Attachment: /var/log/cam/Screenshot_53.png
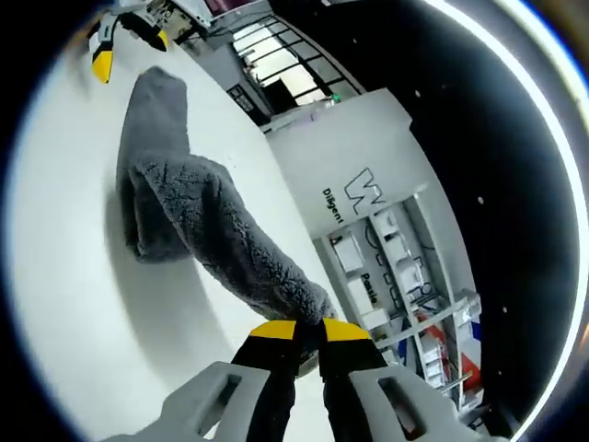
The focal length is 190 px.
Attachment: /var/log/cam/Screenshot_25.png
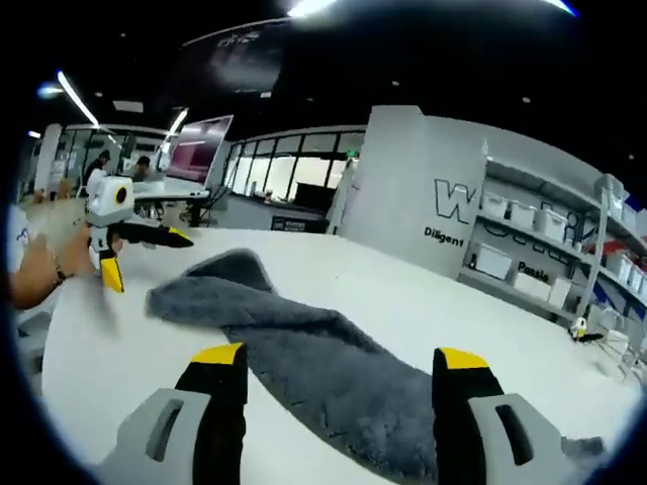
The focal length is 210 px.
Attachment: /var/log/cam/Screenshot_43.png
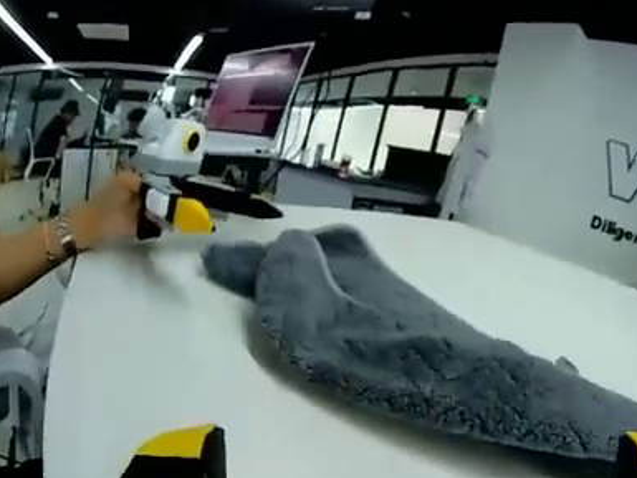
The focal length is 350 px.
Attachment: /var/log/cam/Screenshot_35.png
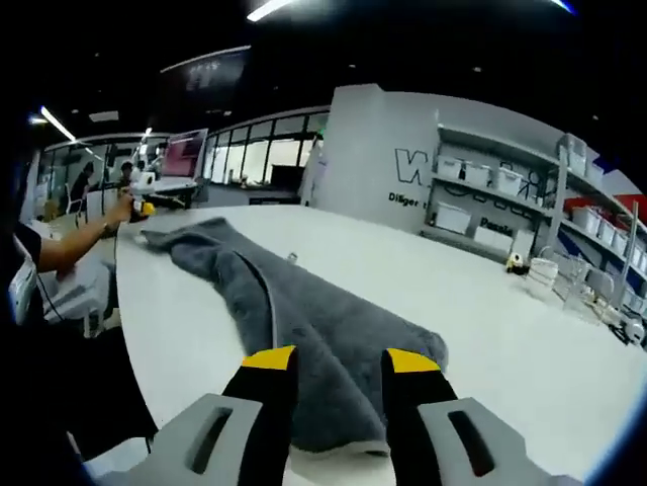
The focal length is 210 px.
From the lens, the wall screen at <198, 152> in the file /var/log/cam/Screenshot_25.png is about 0.52 m away.
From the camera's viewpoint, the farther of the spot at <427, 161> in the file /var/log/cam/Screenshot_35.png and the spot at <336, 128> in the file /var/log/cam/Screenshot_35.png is the spot at <336, 128> in the file /var/log/cam/Screenshot_35.png.
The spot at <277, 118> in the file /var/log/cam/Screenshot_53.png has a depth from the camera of 2.32 m.
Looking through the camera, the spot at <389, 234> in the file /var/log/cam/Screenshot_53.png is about 2.19 m away.
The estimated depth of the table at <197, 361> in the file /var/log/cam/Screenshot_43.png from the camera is 0.22 m.
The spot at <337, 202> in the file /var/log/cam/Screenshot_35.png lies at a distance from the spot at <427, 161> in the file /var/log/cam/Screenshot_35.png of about 1.44 m.
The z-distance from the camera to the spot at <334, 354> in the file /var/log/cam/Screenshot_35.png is 0.22 m.
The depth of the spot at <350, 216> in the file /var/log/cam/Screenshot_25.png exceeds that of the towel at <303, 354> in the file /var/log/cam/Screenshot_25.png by 2.84 m.
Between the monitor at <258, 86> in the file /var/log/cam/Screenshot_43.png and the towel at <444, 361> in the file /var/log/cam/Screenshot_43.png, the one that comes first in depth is the towel.
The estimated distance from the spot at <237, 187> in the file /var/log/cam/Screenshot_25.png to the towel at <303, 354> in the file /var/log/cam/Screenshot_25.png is 6.87 m.
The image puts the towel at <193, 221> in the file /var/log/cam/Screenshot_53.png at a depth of 0.10 m.
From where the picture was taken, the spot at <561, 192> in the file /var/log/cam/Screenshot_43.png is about 2.28 m away.
